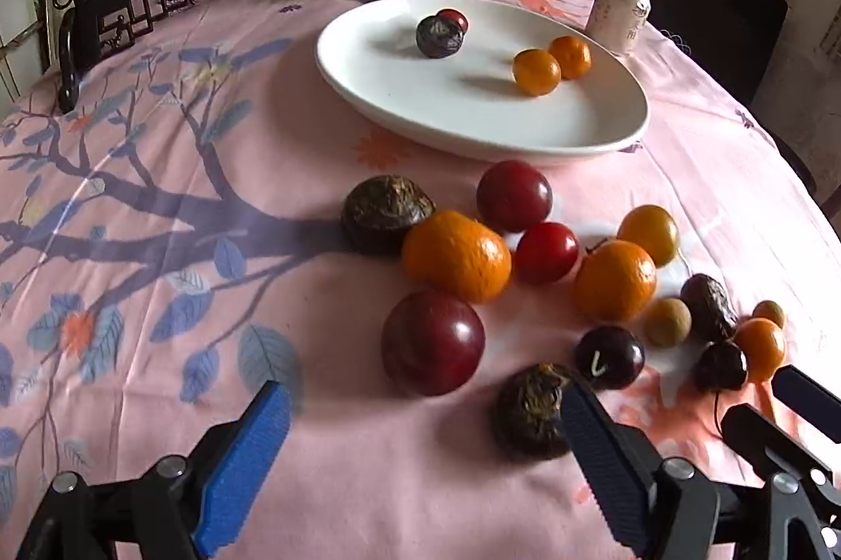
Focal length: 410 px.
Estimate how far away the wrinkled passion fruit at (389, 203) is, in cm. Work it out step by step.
True span ≈ 4.1 cm
Edge pixels: (354, 248), (409, 180)
Apparent span = √((409 - 354)² + (248 - 180)²) = 87 px
Distance = focal length × true span / apparent span = 410 × 4.1 / 87 = 19.3 cm
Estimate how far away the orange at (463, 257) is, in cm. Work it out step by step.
True span ≈ 4.5 cm
Edge pixels: (407, 234), (509, 276)
Apparent span = √((509 - 407)² + (276 - 234)²) = 110 px
Distance = focal length × true span / apparent span = 410 × 4.5 / 110 = 16.8 cm
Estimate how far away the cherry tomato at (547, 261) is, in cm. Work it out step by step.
True span ≈ 2.9 cm
Edge pixels: (547, 222), (547, 284)
Apparent span = 284 - 222 = 62 px
Distance = focal length × true span / apparent span = 410 × 2.9 / 62 = 19.2 cm
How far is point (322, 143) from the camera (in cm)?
23.6
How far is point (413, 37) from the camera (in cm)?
32.4
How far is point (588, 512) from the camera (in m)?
0.136
